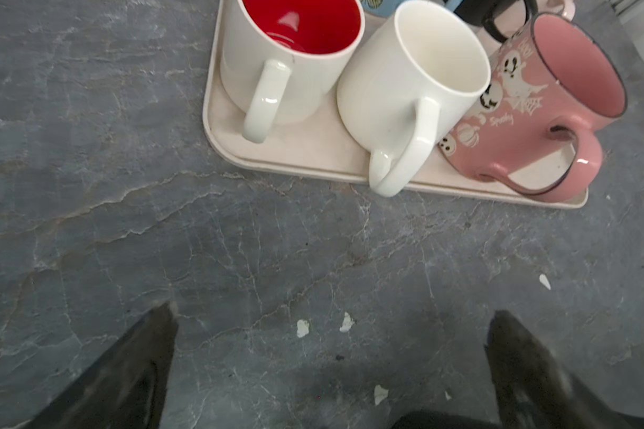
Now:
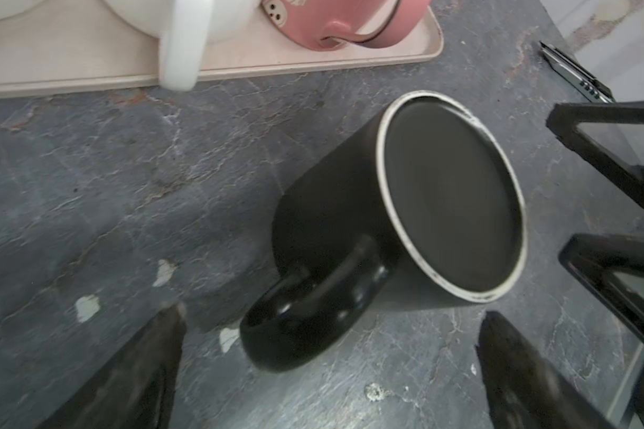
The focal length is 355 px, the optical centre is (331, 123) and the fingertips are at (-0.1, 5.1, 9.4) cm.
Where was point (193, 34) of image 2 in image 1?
[411, 166]
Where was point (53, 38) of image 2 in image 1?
[310, 139]
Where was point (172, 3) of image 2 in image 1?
[404, 147]
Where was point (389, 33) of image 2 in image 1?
[552, 195]
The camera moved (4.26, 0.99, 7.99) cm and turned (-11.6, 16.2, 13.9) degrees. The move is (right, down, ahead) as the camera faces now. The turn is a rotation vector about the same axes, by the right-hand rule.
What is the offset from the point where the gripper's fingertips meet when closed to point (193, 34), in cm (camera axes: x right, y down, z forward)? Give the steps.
In image 1: (411, 166)
Lens distortion: small
With the camera's turn undone = (411, 166) rotated by (11.6, -16.2, -13.9) degrees = (309, 86)
Parallax in x = 309 − 193 = 116 px
Pixels from centre = 309 − 331 = -22 px
Depth = (focal length × move right − pixels from centre × move ahead) ÷ parallax = (355 × 4.26 − (-22) × 7.99) ÷ 116 = (1512.3 − (-175.78)) ÷ 116 = 1688.08 ÷ 116 = 14.6 cm
Right of the camera ≈ -5.7 cm
Down from the camera ≈ -3.5 cm
From the fingertips = (right, down, depth) − fingertips = (-5.7, -3.5, 14.6) − (-0.1, 5.1, 9.4) = (-5.6, -8.6, 5.2) cm
Between the fingers? no
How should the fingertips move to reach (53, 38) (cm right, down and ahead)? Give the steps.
In image 1: (310, 139)
Lens distortion: small
With the camera's turn undone = (310, 139) rotated by (11.6, -16.2, -13.9) degrees = (200, 83)
Parallax in x = 200 − 53 = 147 px
Pixels from centre = 200 − 331 = -131 px
Depth = (focal length × move right − pixels from centre × move ahead) ÷ parallax = (355 × 4.26 − (-131) × 7.99) ÷ 147 = (1512.3 − (-1046.69)) ÷ 147 = 2558.99 ÷ 147 = 17.4 cm
Right of the camera ≈ -13.7 cm
Down from the camera ≈ -3.9 cm
From the fingertips = (right, down, depth) − fingertips = (-13.7, -3.9, 17.4) − (-0.1, 5.1, 9.4) = (-13.6, -9.0, 8.0) cm
Between the fingers? no
